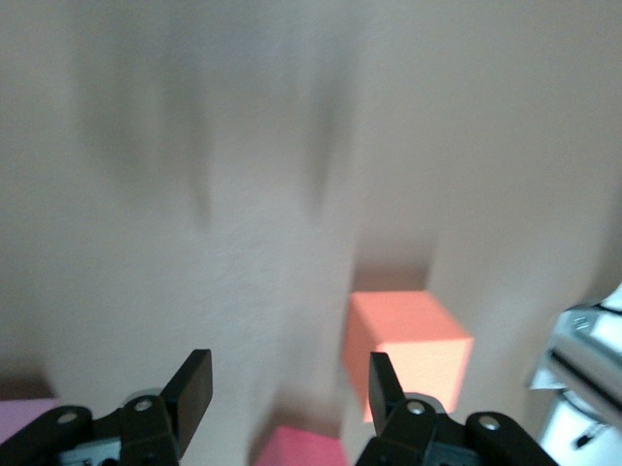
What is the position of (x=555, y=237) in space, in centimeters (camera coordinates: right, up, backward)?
(18.8, 0.0, -29.1)

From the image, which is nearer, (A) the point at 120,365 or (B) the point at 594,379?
(A) the point at 120,365

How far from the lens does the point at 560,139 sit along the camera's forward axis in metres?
0.264

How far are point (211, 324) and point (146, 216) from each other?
86mm

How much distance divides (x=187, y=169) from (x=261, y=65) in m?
0.074

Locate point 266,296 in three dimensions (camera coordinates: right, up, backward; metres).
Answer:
(-0.032, -0.041, -0.260)

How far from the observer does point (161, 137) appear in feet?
0.700

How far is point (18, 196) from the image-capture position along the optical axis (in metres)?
0.208

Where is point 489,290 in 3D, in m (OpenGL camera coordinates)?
(0.138, -0.042, -0.295)

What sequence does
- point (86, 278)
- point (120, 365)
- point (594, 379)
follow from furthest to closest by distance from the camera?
point (594, 379) → point (120, 365) → point (86, 278)

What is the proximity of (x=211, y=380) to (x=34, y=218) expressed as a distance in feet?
0.487

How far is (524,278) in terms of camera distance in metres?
0.298

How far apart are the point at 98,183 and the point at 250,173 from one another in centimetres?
8.6

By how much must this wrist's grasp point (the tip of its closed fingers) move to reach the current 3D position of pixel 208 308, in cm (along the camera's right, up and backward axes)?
(-6.1, 1.4, -9.0)

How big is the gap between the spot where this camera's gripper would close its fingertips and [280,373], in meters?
0.127

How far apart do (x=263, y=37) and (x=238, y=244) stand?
123 mm

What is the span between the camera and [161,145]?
0.215 meters

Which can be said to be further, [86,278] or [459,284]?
[459,284]

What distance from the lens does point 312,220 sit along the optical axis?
0.248 metres

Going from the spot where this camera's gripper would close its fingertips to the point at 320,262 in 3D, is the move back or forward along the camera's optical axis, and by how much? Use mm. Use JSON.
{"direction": "forward", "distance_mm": 95}

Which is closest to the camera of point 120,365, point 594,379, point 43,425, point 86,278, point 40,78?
point 43,425

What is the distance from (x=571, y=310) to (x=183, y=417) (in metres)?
0.325

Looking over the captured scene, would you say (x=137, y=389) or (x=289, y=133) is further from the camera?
(x=137, y=389)

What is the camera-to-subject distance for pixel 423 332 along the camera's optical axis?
23.3 centimetres

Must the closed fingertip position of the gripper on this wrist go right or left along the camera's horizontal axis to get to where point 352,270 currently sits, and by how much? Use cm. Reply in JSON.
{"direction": "right", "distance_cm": 3.7}

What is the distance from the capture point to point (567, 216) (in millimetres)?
287

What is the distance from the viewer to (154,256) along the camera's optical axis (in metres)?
0.235
